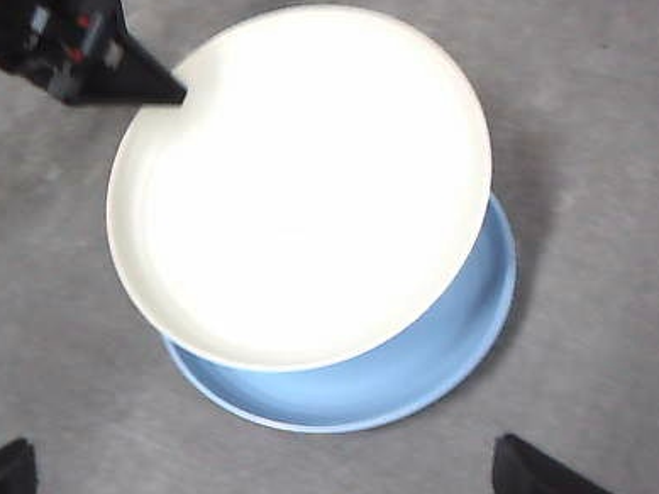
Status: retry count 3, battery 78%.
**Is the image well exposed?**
Not entirely, as the brightest area is overexposed and shows little detail.

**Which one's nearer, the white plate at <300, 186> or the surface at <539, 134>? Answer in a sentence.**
The white plate at <300, 186> is the nearer one.

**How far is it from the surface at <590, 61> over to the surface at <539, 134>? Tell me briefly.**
About 67 mm, straight-line.

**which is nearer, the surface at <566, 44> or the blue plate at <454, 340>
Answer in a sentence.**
That would be the blue plate at <454, 340>.

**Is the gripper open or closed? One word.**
Closed

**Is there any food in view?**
No, there's no food.

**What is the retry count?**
The retry count is 3.

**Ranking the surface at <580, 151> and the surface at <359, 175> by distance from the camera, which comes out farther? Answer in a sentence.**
The surface at <580, 151> is the more distant one.

